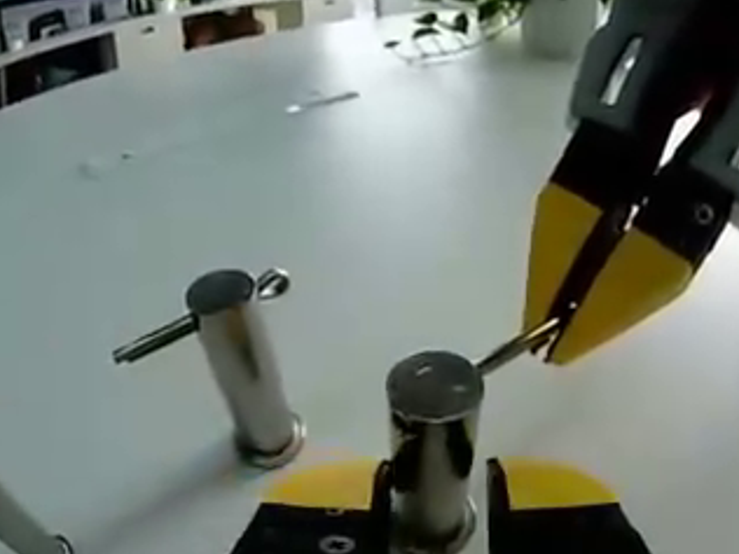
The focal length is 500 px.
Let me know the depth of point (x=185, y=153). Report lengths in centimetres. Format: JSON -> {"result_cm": 39}
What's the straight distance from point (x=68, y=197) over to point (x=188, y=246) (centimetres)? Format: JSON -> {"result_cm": 16}
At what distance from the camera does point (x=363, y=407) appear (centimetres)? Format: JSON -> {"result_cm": 17}
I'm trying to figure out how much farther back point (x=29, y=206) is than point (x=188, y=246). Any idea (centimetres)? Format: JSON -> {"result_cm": 6}
